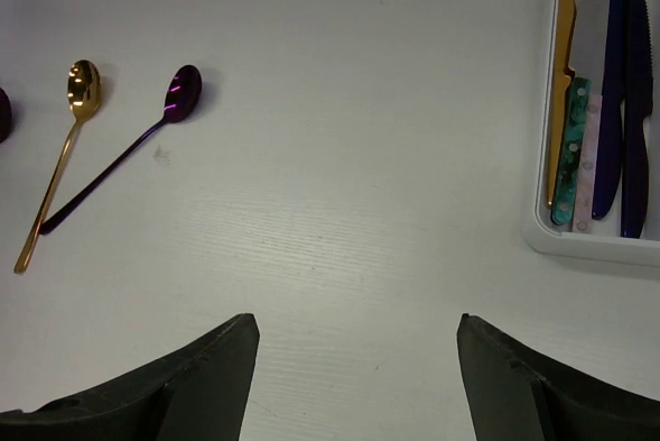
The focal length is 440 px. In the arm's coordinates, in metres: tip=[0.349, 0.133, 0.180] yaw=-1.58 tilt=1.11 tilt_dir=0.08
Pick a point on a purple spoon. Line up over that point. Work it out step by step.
Purple spoon: pixel (185, 88)
Going straight down, the gripper lands at: (401, 352)
Error right in the picture ≈ -0.180 m
Error up in the picture ≈ 0.225 m
Picture right, in the arm's axes = (cos(yaw), sin(yaw)) = (cos(-1.58), sin(-1.58)) = (-0.009, -1.000)
Picture up, in the arm's axes = (-sin(yaw), cos(yaw)) = (1.000, -0.009)
Move = error right × picture right + error up × picture up = -0.180 × (-0.009, -1.000) + 0.225 × (1.000, -0.009) = (0.227, 0.178) m
Goal = tip + move = (0.349, 0.133) + (0.227, 0.178) = (0.576, 0.311) m
Length of the move = √(0.227² + 0.178²) = 0.288 m
Already lined up (within 0.02 m)? 0.288 ≥ 0.02, so no
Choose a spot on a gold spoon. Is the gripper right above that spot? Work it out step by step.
Gold spoon: pixel (83, 82)
Going straight down, the gripper lands at: (401, 352)
Error right in the picture ≈ -0.287 m
Error up in the picture ≈ 0.245 m
Picture right, in the arm's axes = (cos(yaw), sin(yaw)) = (cos(-1.58), sin(-1.58)) = (-0.009, -1.000)
Picture up, in the arm's axes = (-sin(yaw), cos(yaw)) = (1.000, -0.009)
Move = error right × picture right + error up × picture up = -0.287 × (-0.009, -1.000) + 0.245 × (1.000, -0.009) = (0.248, 0.285) m
Goal = tip + move = (0.349, 0.133) + (0.248, 0.285) = (0.597, 0.418) m
Length of the move = √(0.248² + 0.285²) = 0.378 m
Lined up (within 0.02 m)? 0.378 ≥ 0.02, so no
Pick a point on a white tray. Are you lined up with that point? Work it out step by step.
White tray: pixel (603, 245)
Going straight down, the gripper lands at: (401, 352)
Error right in the picture ≈ 0.131 m
Error up in the picture ≈ 0.063 m
Picture right, in the arm's axes = (cos(yaw), sin(yaw)) = (cos(-1.58), sin(-1.58)) = (-0.009, -1.000)
Picture up, in the arm's axes = (-sin(yaw), cos(yaw)) = (1.000, -0.009)
Move = error right × picture right + error up × picture up = 0.131 × (-0.009, -1.000) + 0.063 × (1.000, -0.009) = (0.062, -0.132) m
Goal = tip + move = (0.349, 0.133) + (0.062, -0.132) = (0.411, 0.001) m
Length of the move = √(0.062² + (-0.132)²) = 0.146 m
Lined up (within 0.02 m)? 0.146 ≥ 0.02, so no
